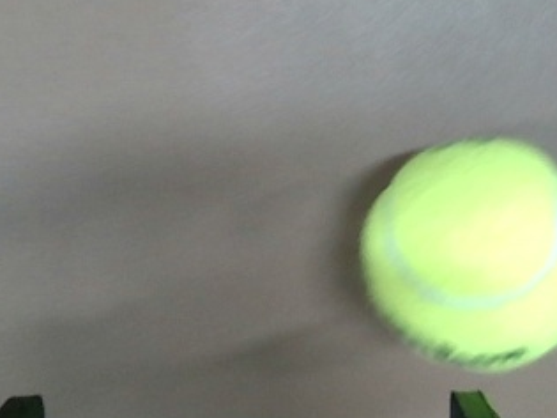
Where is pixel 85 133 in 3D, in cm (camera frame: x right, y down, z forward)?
(-6.6, -2.6, 23.4)

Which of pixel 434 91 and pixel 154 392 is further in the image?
pixel 154 392

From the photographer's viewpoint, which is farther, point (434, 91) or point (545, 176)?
point (434, 91)

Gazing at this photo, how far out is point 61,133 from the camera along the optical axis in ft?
0.77

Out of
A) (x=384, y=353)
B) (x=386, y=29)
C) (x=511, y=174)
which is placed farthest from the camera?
(x=384, y=353)

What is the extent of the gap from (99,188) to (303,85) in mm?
78

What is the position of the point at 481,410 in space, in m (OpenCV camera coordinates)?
(0.041, 0.040, 0.139)

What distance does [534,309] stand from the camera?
0.18 metres

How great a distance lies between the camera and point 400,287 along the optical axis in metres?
0.19

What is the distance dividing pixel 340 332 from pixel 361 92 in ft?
0.28

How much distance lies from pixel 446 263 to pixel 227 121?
0.298 feet

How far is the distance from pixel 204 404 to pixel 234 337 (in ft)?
0.09

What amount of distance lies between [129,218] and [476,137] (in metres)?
0.12

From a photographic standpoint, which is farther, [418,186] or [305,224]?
[305,224]

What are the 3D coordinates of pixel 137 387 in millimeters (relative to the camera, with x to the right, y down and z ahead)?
(-50, 63, 251)

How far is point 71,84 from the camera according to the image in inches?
9.07

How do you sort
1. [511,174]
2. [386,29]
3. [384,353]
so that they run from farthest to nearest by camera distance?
[384,353]
[386,29]
[511,174]

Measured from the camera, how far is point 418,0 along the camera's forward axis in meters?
0.22

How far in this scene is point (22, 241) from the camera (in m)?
0.24

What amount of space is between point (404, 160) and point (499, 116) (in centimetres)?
3.5

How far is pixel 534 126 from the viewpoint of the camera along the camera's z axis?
22.8cm

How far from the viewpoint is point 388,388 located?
0.814 ft

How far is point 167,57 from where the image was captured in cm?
22.7
